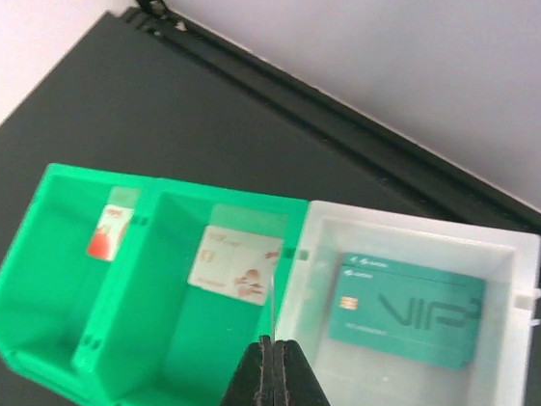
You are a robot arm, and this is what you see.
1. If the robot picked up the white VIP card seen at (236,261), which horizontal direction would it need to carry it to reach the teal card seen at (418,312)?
right
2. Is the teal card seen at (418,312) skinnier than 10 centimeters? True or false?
True.
